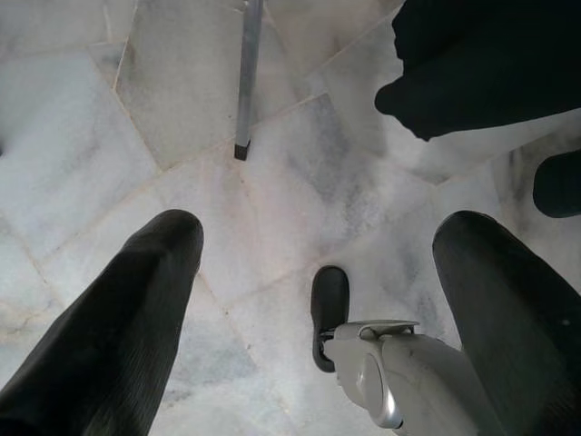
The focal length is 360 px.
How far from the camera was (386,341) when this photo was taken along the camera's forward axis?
1.061 feet

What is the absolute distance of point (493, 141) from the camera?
2.161ft

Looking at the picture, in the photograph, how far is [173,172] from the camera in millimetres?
646

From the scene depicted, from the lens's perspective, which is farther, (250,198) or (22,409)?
(250,198)

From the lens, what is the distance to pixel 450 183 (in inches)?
26.06

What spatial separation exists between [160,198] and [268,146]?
214 mm

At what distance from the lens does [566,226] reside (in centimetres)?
67.7

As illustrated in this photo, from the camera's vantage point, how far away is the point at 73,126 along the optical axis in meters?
0.64

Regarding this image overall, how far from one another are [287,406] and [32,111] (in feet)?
2.31

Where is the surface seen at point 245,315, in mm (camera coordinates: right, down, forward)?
(-79, 173, 663)

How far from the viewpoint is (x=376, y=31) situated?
63.9 centimetres

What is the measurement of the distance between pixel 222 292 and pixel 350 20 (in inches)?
21.15

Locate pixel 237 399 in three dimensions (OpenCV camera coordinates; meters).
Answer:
(-0.096, 0.331, 0.672)

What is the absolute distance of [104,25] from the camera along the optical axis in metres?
0.63

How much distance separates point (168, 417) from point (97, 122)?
0.55 metres

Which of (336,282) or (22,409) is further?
(336,282)

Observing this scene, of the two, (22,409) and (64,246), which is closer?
(22,409)

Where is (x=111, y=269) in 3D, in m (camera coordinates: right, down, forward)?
(-0.039, 0.011, 0.080)

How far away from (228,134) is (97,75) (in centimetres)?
25.1

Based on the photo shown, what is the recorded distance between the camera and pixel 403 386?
27.0 centimetres

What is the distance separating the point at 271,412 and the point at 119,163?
0.54 m
